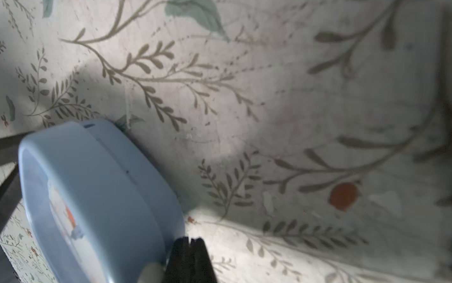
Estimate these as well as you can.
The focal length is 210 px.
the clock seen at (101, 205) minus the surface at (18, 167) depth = -1.0 in
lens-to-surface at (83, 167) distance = 3.3 in
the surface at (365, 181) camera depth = 3.1 in
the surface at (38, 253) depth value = 11.8 in
